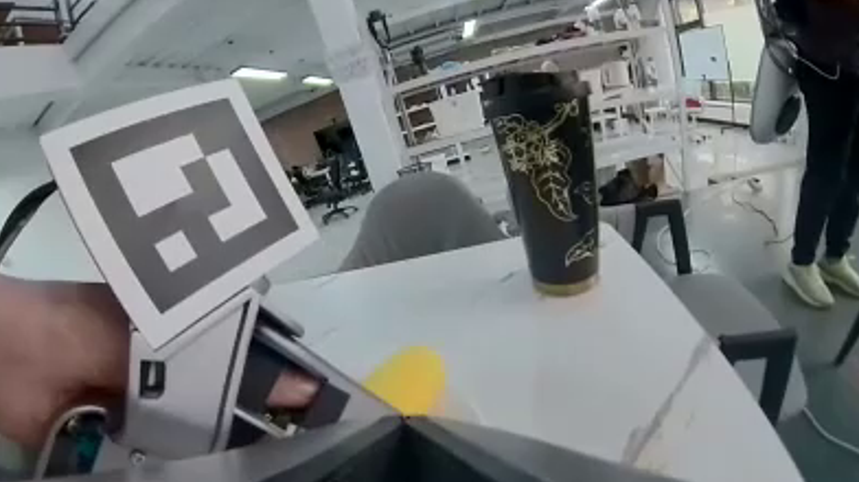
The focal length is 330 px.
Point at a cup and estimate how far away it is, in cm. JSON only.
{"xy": [535, 112], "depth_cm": 22.0}
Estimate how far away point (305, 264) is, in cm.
382.0
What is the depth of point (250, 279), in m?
0.094
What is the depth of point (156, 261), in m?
0.080
